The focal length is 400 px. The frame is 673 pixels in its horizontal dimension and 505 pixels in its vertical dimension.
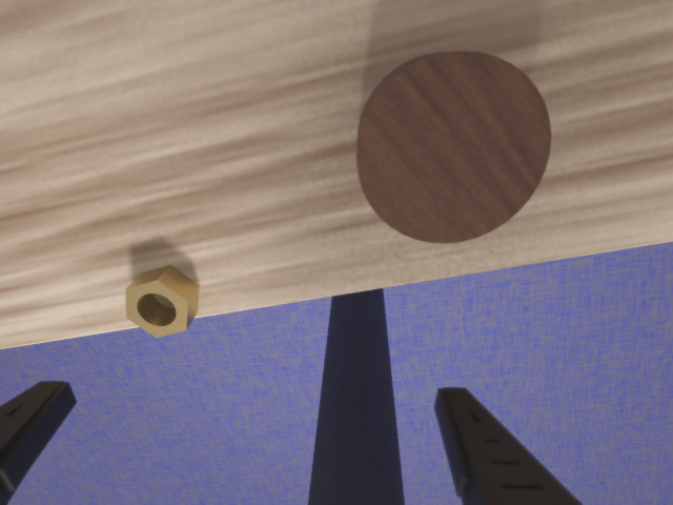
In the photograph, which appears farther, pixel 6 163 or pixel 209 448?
pixel 209 448

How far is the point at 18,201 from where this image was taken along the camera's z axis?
0.164 m

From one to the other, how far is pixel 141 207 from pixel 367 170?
0.319 feet

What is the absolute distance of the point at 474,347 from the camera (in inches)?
37.20

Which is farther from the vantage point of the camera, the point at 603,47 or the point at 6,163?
the point at 6,163

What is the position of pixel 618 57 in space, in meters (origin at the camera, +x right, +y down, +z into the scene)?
(0.092, -0.063, 0.130)

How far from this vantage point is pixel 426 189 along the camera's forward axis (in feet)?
0.404

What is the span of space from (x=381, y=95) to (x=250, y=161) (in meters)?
0.061

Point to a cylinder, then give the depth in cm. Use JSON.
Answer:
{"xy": [452, 145], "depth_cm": 11.7}

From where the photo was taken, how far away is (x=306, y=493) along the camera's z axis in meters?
1.215

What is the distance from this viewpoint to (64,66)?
14.0 centimetres

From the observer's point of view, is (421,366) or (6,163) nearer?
(6,163)

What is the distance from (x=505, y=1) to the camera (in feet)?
0.412

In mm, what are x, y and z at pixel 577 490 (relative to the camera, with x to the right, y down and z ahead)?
(688, 679, 1145)

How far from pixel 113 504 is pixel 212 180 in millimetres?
1559

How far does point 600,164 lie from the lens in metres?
0.146

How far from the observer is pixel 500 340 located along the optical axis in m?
0.932

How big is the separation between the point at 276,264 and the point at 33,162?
102mm

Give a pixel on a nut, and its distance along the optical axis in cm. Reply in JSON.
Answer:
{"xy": [156, 311], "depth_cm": 17.7}
